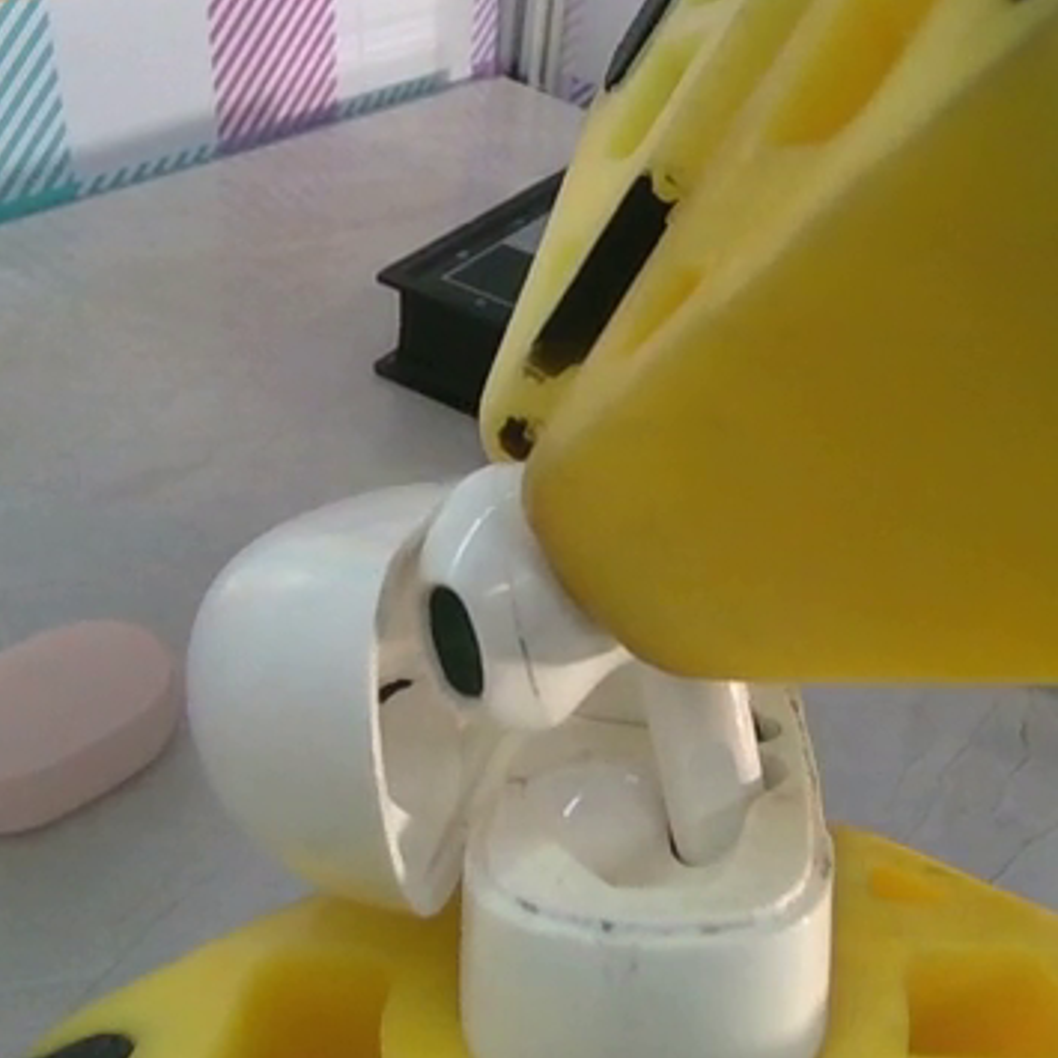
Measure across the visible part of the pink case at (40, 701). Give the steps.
Real size ≈ 4.5 cm
Edges: (12, 645), (91, 802)
Size in the image = √((91 - 12)² + (802 - 645)²) = 176 px
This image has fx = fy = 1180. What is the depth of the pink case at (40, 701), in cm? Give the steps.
Depth = focal length × real size / size in the image = 1180 × 4.5 / 176 = 30.2 cm
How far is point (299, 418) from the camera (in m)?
0.426
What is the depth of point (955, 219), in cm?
4.3
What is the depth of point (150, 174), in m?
0.602
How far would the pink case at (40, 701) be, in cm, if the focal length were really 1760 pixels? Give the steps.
Depth = focal length × real size / size in the image = 1760 × 4.5 / 176 = 45.0 cm
